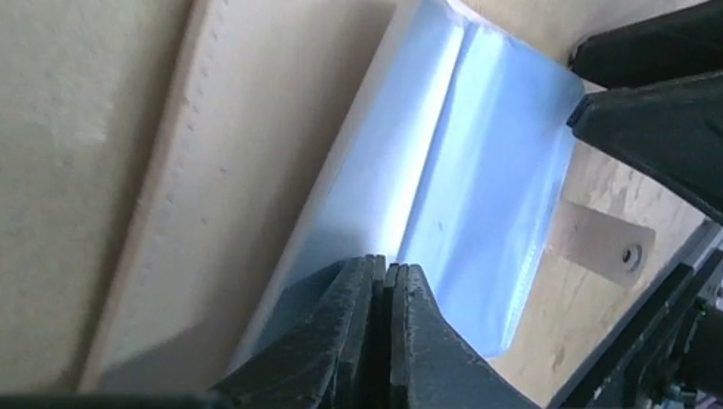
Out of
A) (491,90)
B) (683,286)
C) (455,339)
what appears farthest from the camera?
(683,286)

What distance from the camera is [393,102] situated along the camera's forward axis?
138 millimetres

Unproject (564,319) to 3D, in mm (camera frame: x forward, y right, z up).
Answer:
(288, 94, -53)

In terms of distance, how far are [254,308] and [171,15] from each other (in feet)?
0.20

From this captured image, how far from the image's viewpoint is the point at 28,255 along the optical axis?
9.9cm

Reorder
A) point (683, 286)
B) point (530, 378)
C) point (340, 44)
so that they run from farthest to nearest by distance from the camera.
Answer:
point (683, 286), point (530, 378), point (340, 44)

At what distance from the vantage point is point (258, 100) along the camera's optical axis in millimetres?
115

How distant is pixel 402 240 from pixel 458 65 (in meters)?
0.05

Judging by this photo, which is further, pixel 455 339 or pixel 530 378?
pixel 530 378

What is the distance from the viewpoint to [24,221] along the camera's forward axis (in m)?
0.10

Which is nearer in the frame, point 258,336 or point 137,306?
point 137,306

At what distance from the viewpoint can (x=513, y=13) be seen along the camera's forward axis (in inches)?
6.93

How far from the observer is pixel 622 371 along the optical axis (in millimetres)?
379

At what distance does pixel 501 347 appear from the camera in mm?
208

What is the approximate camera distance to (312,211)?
13.3cm

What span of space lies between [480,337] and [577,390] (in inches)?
6.66

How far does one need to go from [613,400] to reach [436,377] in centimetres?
34.5

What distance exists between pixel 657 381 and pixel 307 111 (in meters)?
0.39

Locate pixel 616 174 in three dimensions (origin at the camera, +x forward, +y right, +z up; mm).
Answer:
(283, 118, 14)

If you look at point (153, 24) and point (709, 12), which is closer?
point (153, 24)

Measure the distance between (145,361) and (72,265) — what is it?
0.02m

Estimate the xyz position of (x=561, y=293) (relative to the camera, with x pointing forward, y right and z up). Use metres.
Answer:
(0.275, 0.089, -0.039)

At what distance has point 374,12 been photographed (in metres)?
0.13
